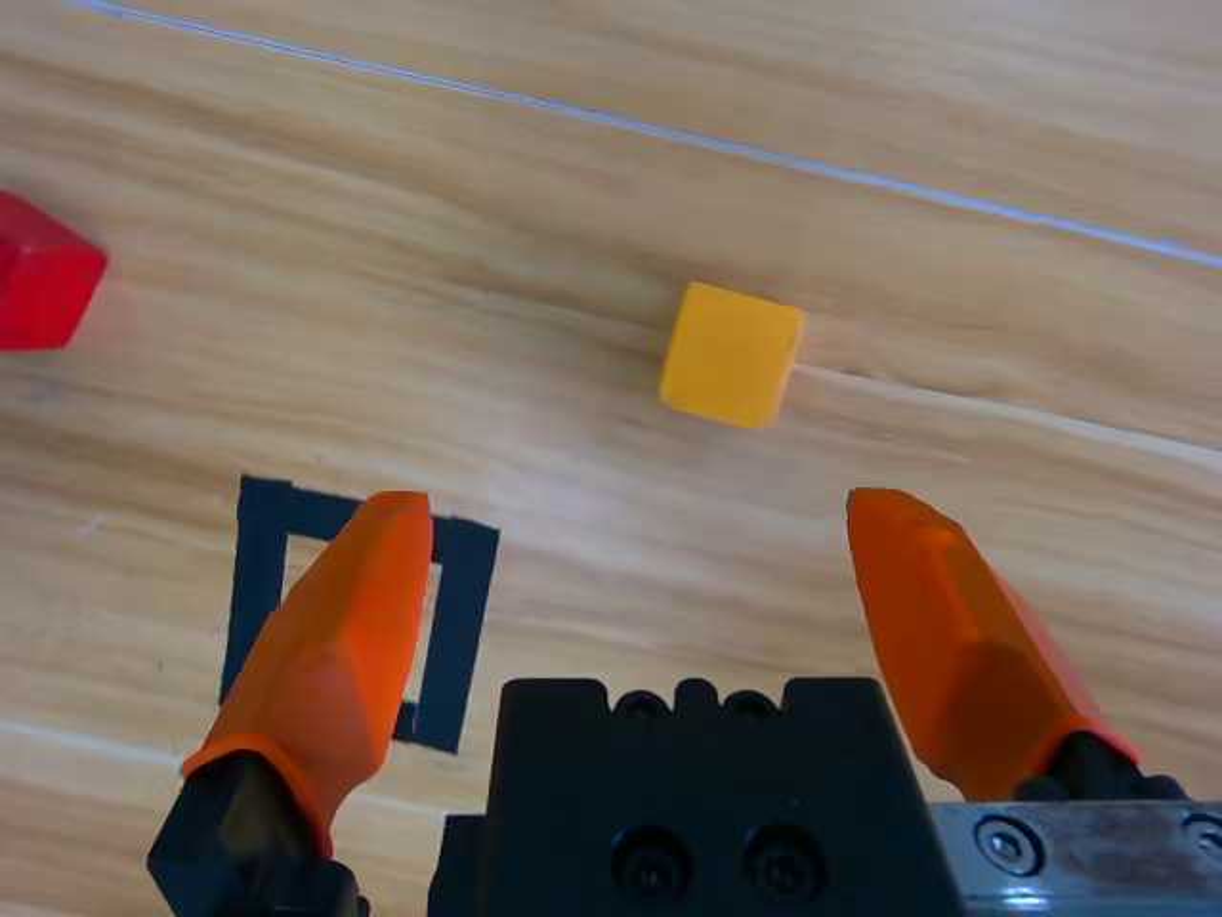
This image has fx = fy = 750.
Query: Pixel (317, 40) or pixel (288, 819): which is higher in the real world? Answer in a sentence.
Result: Pixel (288, 819) is higher.
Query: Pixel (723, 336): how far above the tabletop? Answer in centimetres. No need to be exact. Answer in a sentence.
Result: It's 4 cm up.
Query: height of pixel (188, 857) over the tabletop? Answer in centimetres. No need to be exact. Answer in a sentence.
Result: It's 22 cm up.
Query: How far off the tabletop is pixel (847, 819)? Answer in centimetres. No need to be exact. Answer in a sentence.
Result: It's 22 cm up.
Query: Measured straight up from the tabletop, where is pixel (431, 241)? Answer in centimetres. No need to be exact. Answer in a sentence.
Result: It's 0 cm up.
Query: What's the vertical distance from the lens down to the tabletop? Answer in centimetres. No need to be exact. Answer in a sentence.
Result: It's 28 cm up.
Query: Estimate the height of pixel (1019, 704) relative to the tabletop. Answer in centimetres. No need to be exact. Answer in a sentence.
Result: It's 19 cm up.
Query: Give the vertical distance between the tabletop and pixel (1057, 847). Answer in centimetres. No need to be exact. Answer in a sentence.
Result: It's 21 cm up.
